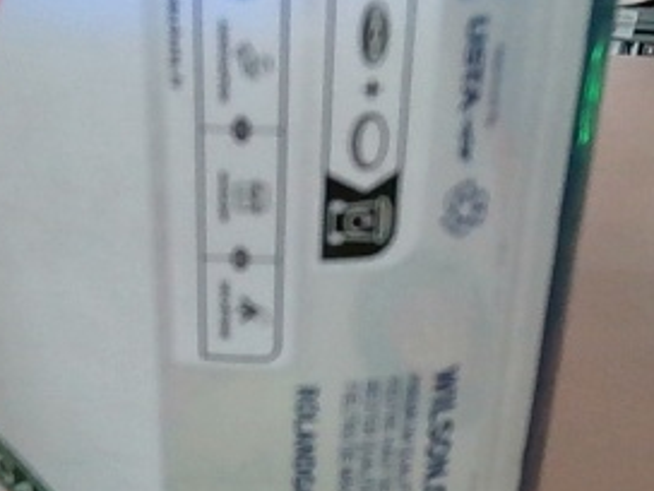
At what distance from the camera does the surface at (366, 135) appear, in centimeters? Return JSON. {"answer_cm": 7.3}
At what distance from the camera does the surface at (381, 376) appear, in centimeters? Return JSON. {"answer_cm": 8.2}
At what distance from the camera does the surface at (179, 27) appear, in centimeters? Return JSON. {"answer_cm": 6.9}
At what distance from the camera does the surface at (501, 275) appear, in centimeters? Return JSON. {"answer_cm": 8.4}
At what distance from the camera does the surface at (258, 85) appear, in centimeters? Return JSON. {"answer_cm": 7.1}
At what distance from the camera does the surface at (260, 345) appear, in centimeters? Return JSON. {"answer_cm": 7.8}
